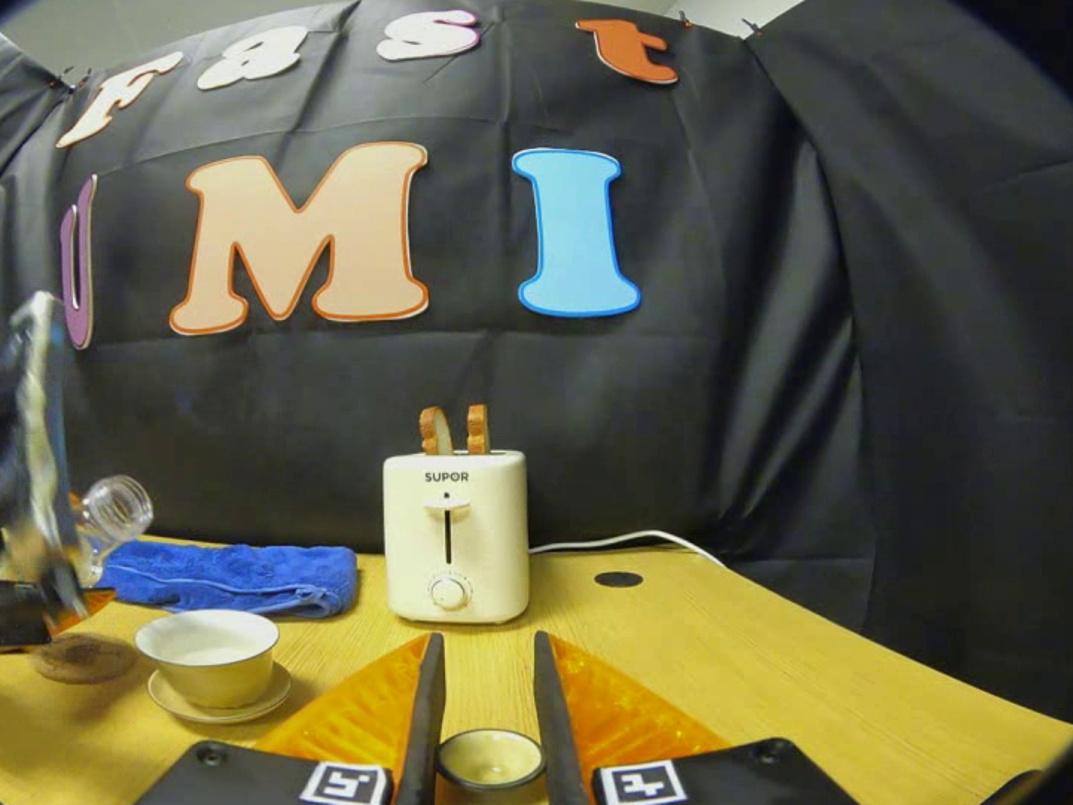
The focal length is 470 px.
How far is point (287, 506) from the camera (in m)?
0.615
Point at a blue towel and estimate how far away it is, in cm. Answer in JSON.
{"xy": [279, 581], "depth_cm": 41.4}
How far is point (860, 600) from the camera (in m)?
0.506
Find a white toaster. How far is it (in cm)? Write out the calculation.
Pixel: (457, 491)
Endpoints: (384, 540), (525, 536)
Size in pixels = sqrt((525 - 384)^2 + (540 - 536)^2) = 141 px
Physical size ≈ 12.3 cm
Depth = focal length * physical size / size in pixels = 470 * 12.3 / 141 = 41.0 cm
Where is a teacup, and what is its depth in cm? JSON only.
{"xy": [213, 643], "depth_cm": 22.6}
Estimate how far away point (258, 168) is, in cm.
52.6
